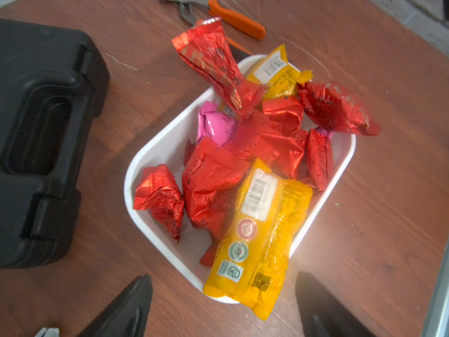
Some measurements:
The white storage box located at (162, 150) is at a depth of 18.9 centimetres.
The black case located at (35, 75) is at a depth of 18.8 centimetres.
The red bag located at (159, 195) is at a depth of 16.9 centimetres.
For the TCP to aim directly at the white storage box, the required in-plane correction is 6.3 centimetres left and 2.1 centimetres up.
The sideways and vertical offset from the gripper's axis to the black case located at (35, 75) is 18.9 centimetres left and 8.5 centimetres up.
